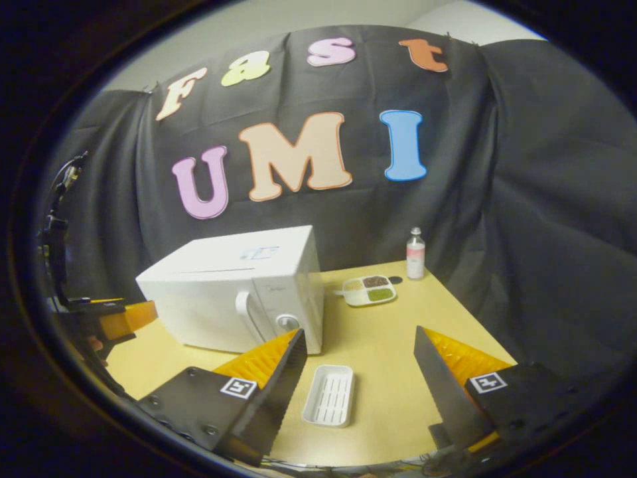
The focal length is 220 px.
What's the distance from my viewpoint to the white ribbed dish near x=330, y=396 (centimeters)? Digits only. 29.3
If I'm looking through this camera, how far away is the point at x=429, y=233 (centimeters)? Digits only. 74.5
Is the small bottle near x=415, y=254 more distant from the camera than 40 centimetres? yes
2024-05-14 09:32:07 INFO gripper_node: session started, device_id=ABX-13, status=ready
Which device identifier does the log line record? The log line records the device identifier ABX-13.
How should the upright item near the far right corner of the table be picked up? Grip it gently around its body and keep it upright while lifting.
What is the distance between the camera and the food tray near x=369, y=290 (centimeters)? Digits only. 62.6
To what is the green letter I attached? The letter I is blue; it is on the black curtain.
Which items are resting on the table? A white microwave, a divided tray with contents, a bottle and a white slotted dish are on the table.
